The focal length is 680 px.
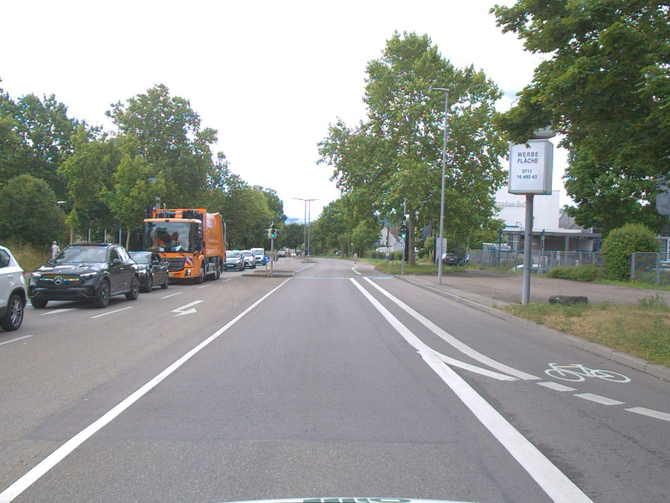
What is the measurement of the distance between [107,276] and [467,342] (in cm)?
1073

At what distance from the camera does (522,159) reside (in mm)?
18066

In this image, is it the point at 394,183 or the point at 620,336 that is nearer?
the point at 620,336

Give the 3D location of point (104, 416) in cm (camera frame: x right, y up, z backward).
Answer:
(-206, -140, -600)

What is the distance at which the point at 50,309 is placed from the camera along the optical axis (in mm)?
17065

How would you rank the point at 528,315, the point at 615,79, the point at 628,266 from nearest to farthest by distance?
the point at 615,79 → the point at 528,315 → the point at 628,266

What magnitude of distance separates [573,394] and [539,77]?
6.94m

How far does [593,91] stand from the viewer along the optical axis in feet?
38.7

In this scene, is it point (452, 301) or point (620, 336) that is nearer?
point (620, 336)

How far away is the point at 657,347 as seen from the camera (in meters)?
9.51

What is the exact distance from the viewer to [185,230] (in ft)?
102

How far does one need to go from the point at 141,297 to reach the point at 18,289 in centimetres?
810

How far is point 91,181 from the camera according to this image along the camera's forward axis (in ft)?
98.1

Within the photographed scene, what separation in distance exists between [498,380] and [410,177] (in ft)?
124

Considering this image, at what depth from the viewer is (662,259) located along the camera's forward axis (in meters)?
31.9

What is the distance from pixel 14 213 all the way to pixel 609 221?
3520 cm

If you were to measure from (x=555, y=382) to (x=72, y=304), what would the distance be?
14.6m

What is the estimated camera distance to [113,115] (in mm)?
68406

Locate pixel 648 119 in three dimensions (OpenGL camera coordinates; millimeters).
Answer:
(4852, 1945, -10553)

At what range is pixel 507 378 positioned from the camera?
8172mm

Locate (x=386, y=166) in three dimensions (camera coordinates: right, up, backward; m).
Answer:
(3.71, 5.86, -48.90)

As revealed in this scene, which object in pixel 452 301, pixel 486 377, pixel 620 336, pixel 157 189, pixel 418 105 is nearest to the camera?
pixel 486 377

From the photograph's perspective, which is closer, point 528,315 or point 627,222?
point 528,315
